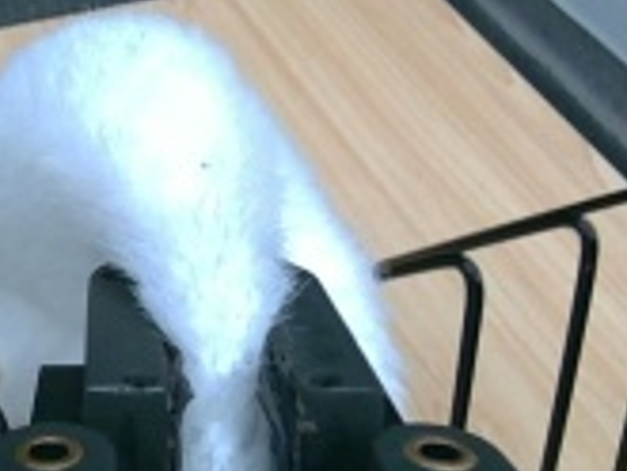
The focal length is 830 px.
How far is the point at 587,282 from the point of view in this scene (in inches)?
7.73

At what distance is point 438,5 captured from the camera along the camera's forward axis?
0.555 meters

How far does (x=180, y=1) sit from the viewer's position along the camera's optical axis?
49.2cm

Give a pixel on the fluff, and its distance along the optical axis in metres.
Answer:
(214, 385), 0.091 metres

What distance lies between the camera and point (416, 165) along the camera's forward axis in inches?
17.86

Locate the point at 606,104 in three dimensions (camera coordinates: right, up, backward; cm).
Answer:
(48.5, 22.2, -156.9)

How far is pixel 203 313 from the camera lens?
9.7 centimetres

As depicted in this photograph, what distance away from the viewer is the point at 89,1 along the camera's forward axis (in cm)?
148.0

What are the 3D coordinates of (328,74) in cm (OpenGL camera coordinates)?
(0.6, 9.1, -48.3)

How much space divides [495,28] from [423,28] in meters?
1.192

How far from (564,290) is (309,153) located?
138 millimetres

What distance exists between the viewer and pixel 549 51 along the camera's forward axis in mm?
1635

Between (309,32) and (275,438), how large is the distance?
0.440 m

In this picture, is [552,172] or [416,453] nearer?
[416,453]

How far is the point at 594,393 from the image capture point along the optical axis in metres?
0.392

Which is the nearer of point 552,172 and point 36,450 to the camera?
point 36,450

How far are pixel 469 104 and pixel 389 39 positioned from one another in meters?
0.063
